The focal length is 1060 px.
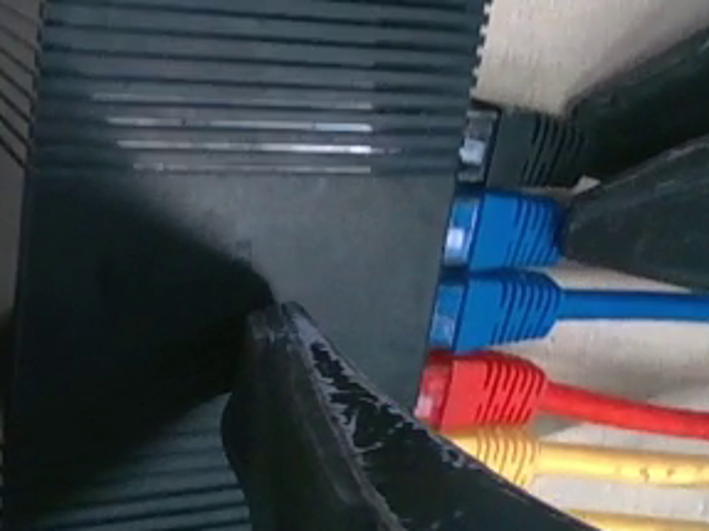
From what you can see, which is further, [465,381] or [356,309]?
[465,381]

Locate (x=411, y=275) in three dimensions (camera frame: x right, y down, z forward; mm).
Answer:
(8, 1, 160)

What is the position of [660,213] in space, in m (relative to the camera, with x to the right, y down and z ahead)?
(0.046, -0.009, 0.173)

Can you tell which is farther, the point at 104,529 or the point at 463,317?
the point at 463,317

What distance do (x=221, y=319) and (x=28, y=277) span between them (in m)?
0.029

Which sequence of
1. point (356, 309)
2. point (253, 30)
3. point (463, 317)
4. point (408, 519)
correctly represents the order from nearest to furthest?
point (408, 519) → point (253, 30) → point (356, 309) → point (463, 317)

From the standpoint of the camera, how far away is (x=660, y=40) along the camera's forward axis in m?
0.206

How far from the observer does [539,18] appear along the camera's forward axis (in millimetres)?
190

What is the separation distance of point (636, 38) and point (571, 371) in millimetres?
67

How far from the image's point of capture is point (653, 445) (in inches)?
9.51

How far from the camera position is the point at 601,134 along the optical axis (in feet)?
0.633

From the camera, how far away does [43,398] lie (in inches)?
5.35

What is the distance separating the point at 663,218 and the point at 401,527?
4.26 inches

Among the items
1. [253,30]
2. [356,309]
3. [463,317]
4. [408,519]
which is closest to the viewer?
[408,519]

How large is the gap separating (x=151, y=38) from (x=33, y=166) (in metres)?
0.021

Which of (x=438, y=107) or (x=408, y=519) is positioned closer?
(x=408, y=519)

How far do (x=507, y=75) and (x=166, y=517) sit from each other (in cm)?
9.5

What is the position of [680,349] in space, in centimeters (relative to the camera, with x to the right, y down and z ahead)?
(6.7, 1.7, 23.7)

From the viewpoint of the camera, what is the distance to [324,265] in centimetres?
15.2

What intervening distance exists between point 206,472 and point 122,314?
0.030 m

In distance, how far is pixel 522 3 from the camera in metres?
0.187

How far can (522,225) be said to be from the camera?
0.179 m

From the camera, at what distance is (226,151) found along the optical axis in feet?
0.450
